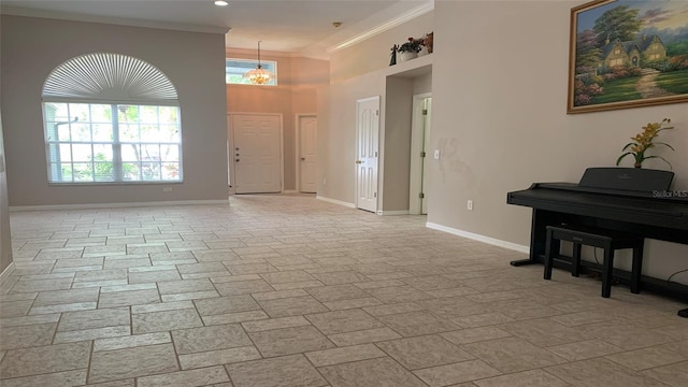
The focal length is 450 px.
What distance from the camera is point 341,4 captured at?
6.56m

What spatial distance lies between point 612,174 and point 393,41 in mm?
4639

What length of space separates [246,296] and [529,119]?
124 inches

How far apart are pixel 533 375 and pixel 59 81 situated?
798 cm

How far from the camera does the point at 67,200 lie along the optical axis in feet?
24.3

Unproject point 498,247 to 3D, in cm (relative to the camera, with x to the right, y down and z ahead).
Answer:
(163, 57, 470)

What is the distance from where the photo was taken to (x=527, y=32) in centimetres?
434

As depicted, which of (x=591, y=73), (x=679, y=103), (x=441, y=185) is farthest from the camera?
(x=441, y=185)

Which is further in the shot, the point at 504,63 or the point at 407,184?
the point at 407,184

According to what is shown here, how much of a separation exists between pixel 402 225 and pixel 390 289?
2.91 meters

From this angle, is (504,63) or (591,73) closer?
(591,73)

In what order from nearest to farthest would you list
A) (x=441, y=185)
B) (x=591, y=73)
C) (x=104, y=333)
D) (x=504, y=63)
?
(x=104, y=333) → (x=591, y=73) → (x=504, y=63) → (x=441, y=185)

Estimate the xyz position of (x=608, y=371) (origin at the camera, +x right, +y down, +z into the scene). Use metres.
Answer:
(1.23, 0.83, 2.07)

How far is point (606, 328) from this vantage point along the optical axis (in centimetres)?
258

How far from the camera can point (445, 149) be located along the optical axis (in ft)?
18.1

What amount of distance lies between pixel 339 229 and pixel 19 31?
5919mm

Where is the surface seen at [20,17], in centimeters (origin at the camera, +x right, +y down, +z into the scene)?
(-502, -273, 693)

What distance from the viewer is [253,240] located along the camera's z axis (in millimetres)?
4969

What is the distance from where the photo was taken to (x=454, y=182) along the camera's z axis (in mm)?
5406

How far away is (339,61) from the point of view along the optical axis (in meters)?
8.95

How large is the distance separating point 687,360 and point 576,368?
60 centimetres

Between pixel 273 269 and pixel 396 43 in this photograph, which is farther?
pixel 396 43

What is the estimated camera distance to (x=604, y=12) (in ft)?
11.8
